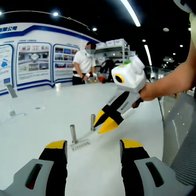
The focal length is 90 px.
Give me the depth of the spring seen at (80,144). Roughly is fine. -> 204 millimetres
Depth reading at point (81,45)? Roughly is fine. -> 2602 millimetres
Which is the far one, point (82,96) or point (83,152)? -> point (82,96)
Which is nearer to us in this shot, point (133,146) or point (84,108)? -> point (133,146)
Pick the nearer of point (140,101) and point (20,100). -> point (140,101)
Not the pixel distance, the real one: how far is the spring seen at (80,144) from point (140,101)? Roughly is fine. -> 188 millimetres
